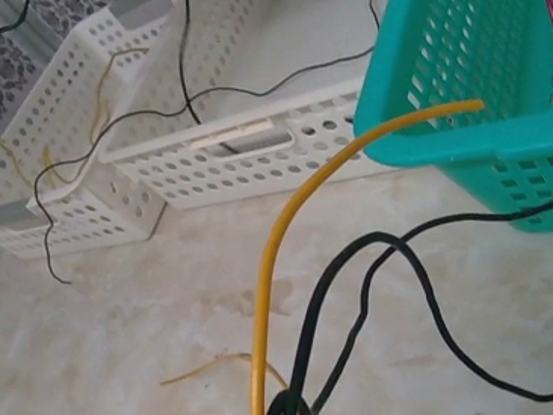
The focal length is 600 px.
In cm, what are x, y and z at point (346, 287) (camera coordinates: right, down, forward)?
(4.0, 4.6, 34.1)

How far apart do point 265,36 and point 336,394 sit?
0.391m

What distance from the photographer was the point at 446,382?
272 mm

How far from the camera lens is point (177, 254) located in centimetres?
45.4

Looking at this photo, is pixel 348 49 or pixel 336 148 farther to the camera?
pixel 348 49

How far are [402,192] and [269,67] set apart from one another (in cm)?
23.3

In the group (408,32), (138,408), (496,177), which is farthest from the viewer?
(138,408)

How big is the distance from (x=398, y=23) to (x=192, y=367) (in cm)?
23.1

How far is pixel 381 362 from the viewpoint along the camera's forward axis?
0.974 feet

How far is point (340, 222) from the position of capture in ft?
1.237

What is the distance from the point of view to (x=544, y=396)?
24.3cm

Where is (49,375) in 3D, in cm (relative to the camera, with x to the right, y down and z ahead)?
(-17.9, 13.2, 45.1)

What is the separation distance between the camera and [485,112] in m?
0.313

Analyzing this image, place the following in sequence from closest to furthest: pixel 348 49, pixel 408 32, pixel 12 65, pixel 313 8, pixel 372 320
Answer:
pixel 408 32 < pixel 372 320 < pixel 348 49 < pixel 313 8 < pixel 12 65

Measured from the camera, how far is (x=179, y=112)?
0.510 metres

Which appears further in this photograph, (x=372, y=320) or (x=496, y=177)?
(x=372, y=320)

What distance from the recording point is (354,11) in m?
0.524

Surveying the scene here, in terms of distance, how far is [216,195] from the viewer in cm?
44.8

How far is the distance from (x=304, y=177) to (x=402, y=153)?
17.9 cm

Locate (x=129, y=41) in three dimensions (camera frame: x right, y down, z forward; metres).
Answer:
(-0.169, -0.189, 0.695)

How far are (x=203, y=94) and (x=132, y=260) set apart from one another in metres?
0.162

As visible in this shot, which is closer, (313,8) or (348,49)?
(348,49)

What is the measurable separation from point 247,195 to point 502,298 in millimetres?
208
